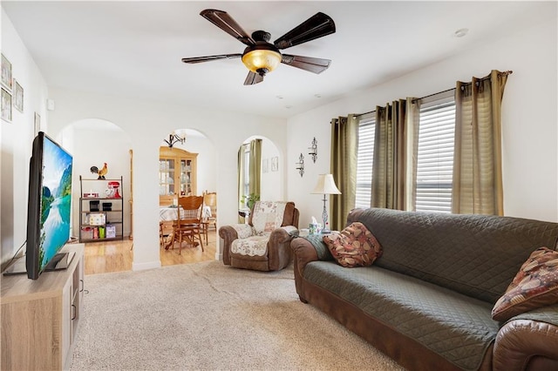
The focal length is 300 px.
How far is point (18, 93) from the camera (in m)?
2.395
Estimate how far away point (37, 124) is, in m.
3.025
